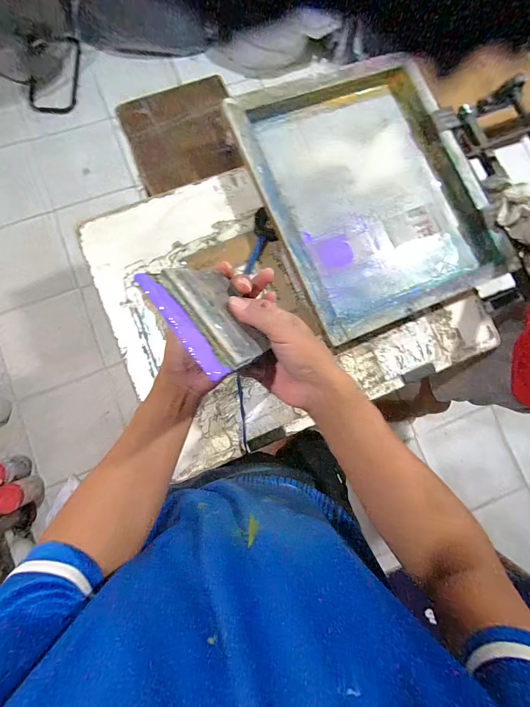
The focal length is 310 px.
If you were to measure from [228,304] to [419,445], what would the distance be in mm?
1472

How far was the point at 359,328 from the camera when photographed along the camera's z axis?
64.1 cm

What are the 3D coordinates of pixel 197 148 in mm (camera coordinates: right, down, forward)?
(-168, -509, 769)

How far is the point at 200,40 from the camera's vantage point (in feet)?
5.590

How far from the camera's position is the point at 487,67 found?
150.8cm

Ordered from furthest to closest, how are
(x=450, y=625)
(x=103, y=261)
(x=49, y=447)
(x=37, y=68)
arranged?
(x=37, y=68)
(x=49, y=447)
(x=103, y=261)
(x=450, y=625)

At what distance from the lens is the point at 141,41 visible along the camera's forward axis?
166.2 cm

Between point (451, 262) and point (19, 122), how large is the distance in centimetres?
211.5

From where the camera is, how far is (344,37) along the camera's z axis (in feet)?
5.235

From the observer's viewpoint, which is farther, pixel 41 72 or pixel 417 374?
pixel 41 72

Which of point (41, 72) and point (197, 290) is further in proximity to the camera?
point (41, 72)

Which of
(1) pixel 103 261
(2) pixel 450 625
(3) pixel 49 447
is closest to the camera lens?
(2) pixel 450 625

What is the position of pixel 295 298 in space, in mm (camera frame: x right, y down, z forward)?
(69, -123, 695)

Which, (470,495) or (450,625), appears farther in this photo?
(470,495)

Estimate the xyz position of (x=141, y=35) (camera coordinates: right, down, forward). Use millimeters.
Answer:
(-660, -1694, 1646)

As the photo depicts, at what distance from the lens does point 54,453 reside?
4.516ft

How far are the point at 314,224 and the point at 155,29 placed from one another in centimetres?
185.2

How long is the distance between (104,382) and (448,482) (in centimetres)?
170.8

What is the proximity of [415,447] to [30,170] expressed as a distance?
232.5 centimetres

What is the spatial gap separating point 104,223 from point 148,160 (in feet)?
0.662

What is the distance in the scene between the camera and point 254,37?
167.1 centimetres

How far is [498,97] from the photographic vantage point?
0.799 m

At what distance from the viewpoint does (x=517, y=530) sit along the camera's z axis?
1544 mm
